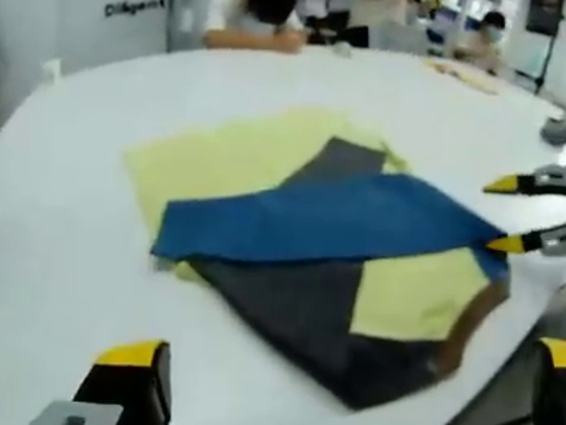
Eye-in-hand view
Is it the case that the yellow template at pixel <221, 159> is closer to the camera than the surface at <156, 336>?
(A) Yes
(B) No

B

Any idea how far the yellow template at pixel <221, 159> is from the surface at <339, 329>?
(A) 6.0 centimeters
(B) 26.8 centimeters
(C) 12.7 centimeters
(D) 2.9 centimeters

B

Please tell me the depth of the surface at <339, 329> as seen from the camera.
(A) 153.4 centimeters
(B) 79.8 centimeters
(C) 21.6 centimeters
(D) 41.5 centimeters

C

